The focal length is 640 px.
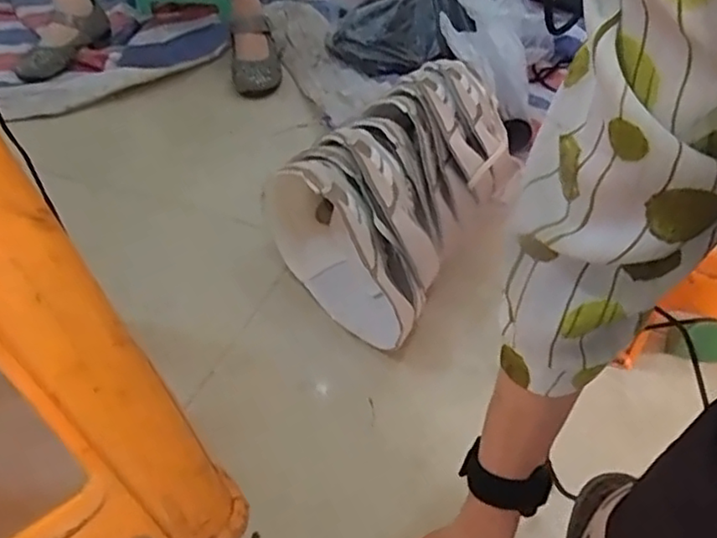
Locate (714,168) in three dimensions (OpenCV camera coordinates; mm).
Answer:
(149, -42, 259)

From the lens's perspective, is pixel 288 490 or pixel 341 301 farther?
pixel 341 301

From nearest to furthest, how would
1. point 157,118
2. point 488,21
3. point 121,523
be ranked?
point 121,523
point 488,21
point 157,118

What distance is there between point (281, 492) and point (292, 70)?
0.84m

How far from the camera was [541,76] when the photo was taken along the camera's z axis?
1.16 m

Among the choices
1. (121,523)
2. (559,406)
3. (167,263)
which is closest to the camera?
(559,406)

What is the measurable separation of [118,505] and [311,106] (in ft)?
2.58

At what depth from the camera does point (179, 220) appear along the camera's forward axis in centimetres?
103.6

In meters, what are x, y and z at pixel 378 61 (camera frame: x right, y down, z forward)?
(0.037, -0.381, 1.176)

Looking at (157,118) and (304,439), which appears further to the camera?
(157,118)

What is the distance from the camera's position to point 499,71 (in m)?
0.99

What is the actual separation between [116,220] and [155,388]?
60.4 centimetres

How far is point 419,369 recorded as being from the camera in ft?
2.35

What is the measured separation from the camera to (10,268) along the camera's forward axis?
1.147 ft

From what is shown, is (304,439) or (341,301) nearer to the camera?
(304,439)

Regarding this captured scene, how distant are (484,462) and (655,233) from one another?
0.675ft

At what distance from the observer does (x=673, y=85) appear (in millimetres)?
243

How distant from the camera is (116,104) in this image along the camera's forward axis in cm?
117.4

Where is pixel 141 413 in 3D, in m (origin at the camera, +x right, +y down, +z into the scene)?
(-0.150, 0.100, 0.453)

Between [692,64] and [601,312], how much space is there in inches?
5.87

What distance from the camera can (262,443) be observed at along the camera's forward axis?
650 mm

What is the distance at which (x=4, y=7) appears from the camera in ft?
5.03

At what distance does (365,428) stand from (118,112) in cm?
79.8
